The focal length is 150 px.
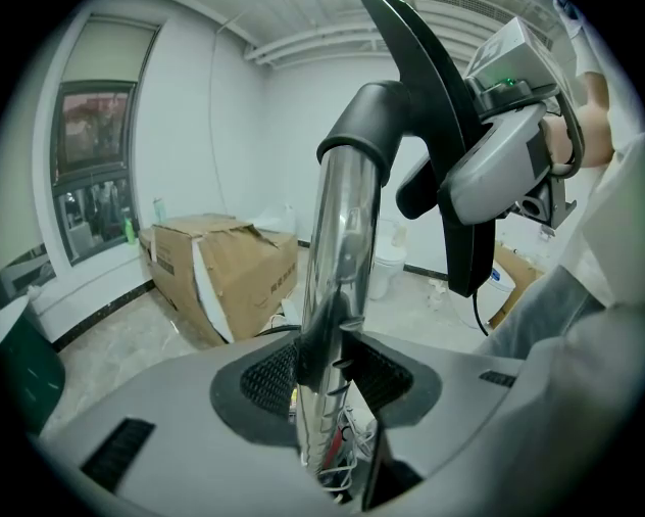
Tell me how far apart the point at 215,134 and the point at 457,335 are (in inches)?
115.00

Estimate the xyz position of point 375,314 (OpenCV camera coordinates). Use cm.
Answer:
(40.7, 43.4, 112.3)

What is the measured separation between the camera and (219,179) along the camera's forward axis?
4.547ft

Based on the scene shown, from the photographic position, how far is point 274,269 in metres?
0.893

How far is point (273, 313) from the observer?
3.197ft

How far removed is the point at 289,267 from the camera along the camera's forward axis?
109.6cm

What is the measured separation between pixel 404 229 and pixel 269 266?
0.997m

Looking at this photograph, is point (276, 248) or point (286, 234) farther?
point (286, 234)

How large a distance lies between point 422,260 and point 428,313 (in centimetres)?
69.7

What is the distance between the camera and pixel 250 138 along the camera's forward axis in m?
1.502

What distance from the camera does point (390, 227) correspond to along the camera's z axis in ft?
4.450

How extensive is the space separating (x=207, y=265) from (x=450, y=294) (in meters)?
2.033

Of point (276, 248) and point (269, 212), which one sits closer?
point (276, 248)

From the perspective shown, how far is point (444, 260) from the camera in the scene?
1509 mm

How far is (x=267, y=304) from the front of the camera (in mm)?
898

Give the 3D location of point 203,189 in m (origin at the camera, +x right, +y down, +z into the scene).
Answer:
(-1.208, -0.695, 1.256)

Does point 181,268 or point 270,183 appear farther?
point 270,183

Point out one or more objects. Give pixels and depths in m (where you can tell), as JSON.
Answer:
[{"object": "black collar", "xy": [367, 124]}, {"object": "torn cardboard box", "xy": [215, 268], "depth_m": 0.520}, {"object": "chrome vacuum wand", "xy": [340, 252]}]
